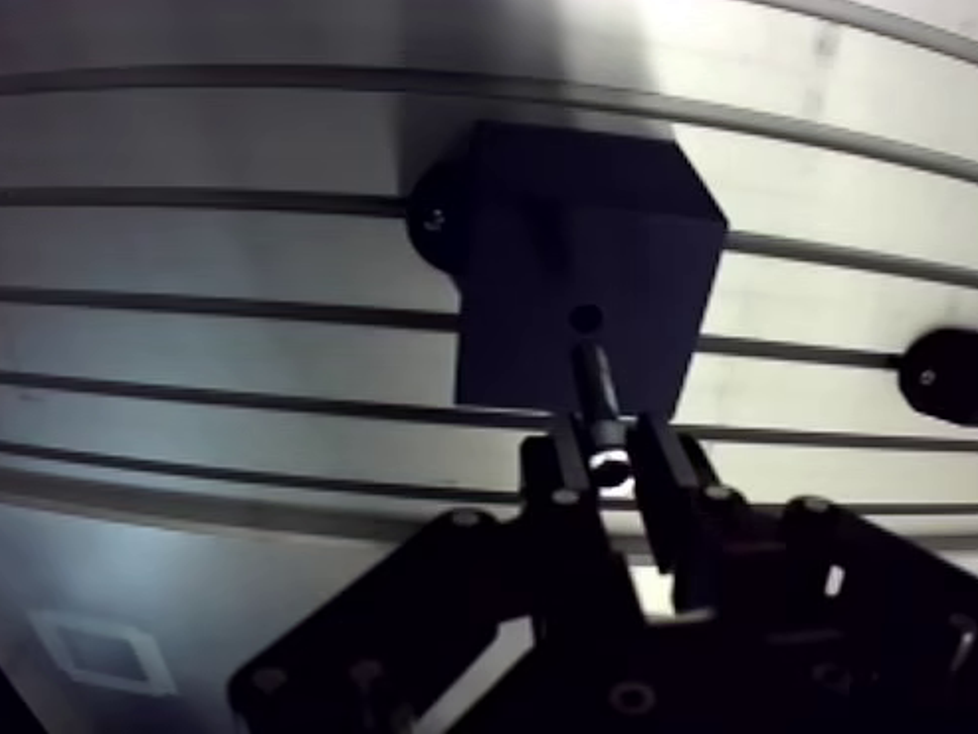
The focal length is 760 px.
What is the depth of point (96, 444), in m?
0.36
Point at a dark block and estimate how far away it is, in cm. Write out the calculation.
Position in the image: (529, 250)
Edge pixels: (466, 263), (712, 284)
Apparent span = √((712 - 466)² + (284 - 263)²) = 247 px
True span ≈ 7.4 cm
Depth = focal length · true span / apparent span = 760 · 7.4 / 247 = 22.8 cm
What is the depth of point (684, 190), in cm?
22.2
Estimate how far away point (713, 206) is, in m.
0.22
